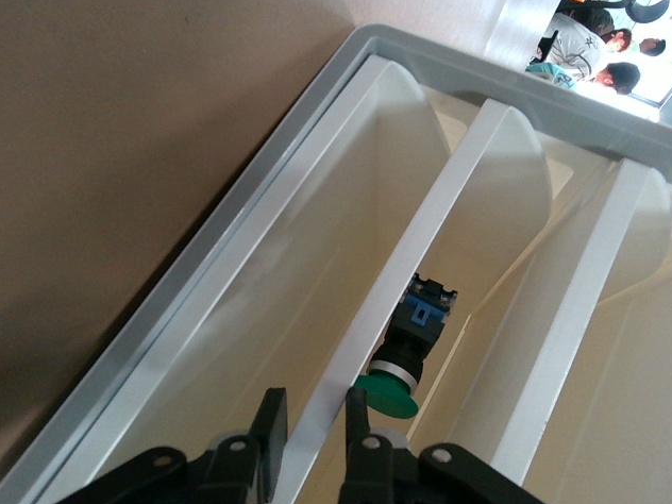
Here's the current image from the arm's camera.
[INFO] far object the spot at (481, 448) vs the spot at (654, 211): the spot at (654, 211)
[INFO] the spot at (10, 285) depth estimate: 0.11m
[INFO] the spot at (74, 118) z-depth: 0.11m
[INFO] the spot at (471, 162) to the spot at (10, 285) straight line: 0.18m
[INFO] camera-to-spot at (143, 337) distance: 0.15m
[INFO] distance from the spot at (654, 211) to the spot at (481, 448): 0.14m
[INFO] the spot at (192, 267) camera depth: 0.17m
